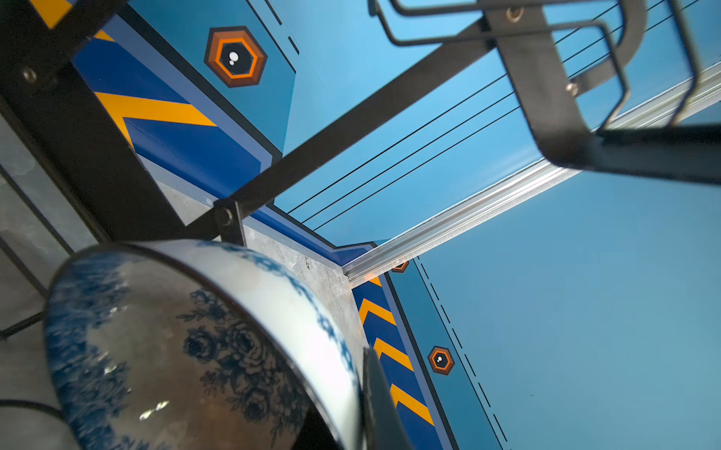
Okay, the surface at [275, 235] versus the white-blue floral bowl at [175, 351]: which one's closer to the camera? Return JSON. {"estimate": "white-blue floral bowl at [175, 351]"}
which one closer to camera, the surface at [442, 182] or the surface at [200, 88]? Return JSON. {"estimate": "surface at [200, 88]"}
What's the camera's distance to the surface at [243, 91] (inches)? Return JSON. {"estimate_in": 8.9}
